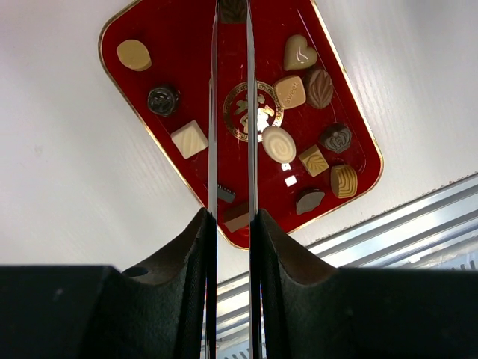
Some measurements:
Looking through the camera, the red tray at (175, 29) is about 9.4 in away.
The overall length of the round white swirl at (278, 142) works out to 1.5 in.
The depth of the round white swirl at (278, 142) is 10.4 in.
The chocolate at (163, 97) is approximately 1.0 in in width.
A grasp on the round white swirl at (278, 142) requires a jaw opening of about 1.0 in.
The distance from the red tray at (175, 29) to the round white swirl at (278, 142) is 5.0 in.
